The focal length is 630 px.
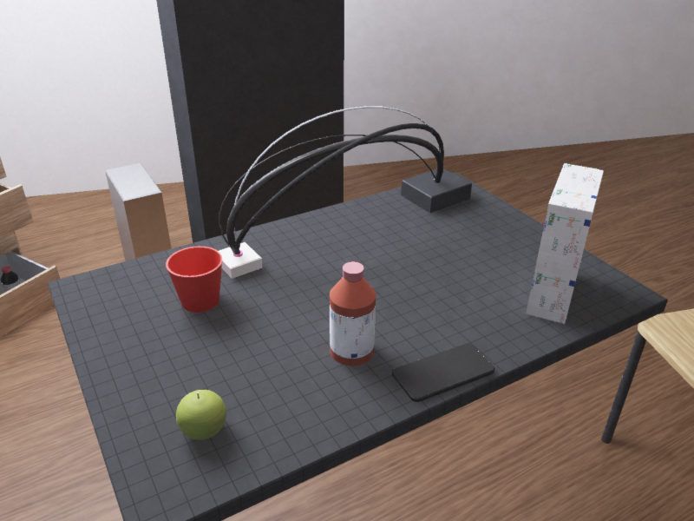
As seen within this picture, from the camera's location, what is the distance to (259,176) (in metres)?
2.612

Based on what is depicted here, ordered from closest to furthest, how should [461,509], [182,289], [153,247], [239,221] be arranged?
[182,289], [461,509], [153,247], [239,221]

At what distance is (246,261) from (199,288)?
140mm

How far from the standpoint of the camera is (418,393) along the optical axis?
89.4 centimetres

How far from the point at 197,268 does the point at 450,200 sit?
57.7cm

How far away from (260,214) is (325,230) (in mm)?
216

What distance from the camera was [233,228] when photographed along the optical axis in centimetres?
112.8

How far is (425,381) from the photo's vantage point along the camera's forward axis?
915 mm

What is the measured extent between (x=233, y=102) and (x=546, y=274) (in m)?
1.696

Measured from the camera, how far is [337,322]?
0.918 m

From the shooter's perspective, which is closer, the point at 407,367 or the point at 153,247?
the point at 407,367

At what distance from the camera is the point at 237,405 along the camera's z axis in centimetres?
88.5

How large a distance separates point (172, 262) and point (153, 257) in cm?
16.5

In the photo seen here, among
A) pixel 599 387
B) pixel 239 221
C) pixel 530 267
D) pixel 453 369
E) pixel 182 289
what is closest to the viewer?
pixel 453 369

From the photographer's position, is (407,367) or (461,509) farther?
(461,509)

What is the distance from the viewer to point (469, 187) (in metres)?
1.386

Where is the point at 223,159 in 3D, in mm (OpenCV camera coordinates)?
(-489, -400, 2488)

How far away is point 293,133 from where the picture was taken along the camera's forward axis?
2.594m

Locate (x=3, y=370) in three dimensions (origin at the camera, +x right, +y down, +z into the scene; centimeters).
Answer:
(-118.1, 37.7, 215.9)

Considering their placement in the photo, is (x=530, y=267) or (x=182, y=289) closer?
(x=182, y=289)

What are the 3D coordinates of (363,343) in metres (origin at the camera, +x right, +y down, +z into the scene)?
(0.025, 0.123, 0.935)

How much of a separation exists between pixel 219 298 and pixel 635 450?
1.450 metres

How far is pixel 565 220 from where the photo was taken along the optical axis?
0.948 meters
